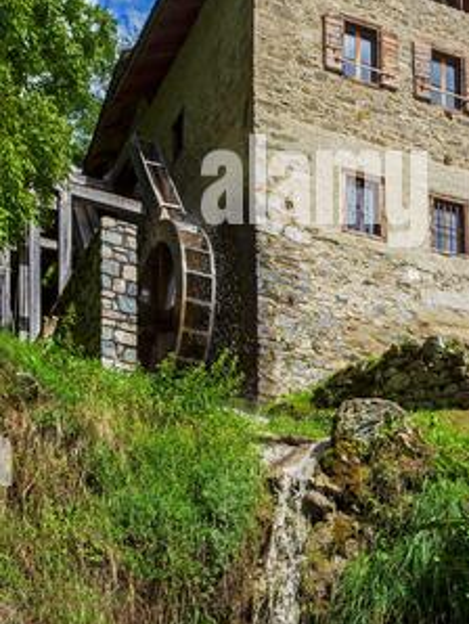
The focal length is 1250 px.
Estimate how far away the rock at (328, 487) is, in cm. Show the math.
Endpoints: (312, 477), (341, 495)
Physical size ≈ 27.9 cm
Size in the image = √((341 - 312)² + (495 - 477)²) = 34 px
Depth = focal length · physical size / size in the image = 1250 · 27.9 / 34 = 1025.7 cm
